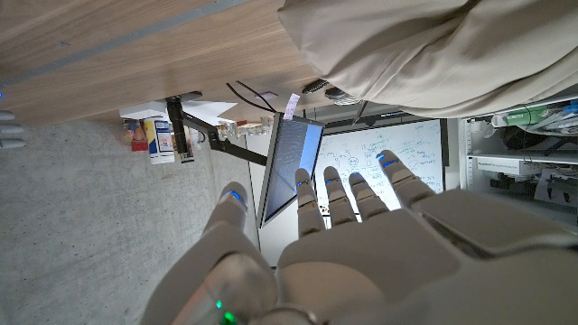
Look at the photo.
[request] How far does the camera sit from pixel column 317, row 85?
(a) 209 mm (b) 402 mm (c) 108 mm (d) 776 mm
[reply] (d) 776 mm
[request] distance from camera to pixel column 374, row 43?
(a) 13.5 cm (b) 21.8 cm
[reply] (b) 21.8 cm
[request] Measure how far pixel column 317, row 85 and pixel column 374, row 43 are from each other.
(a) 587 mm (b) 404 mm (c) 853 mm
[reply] (a) 587 mm
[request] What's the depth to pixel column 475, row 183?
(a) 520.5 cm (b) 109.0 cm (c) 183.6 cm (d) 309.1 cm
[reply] (c) 183.6 cm
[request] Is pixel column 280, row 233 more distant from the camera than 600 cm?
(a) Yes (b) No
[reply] (b) No
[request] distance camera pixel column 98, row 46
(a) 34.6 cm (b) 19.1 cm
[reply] (a) 34.6 cm
